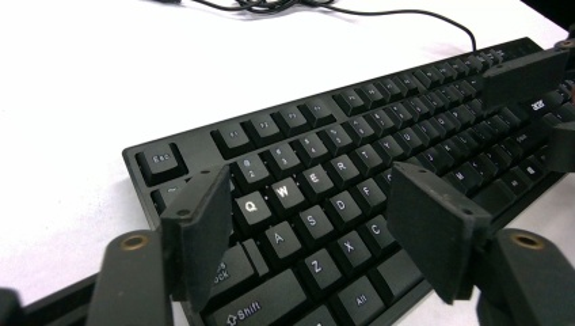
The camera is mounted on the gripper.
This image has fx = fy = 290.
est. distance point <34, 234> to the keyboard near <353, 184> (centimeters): 15
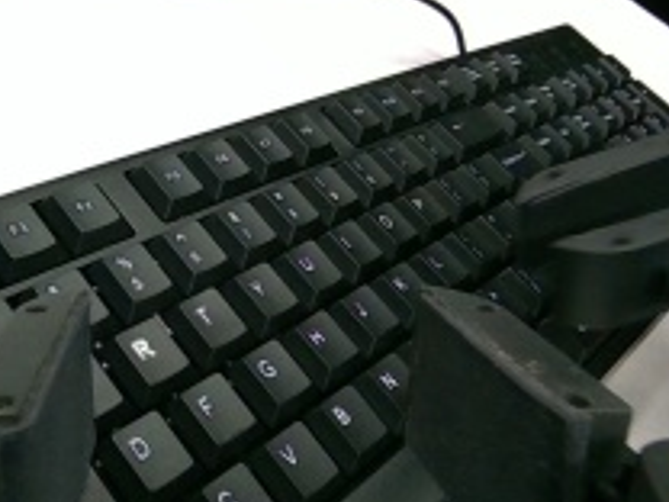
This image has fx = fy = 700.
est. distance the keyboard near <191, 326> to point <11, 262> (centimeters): 4
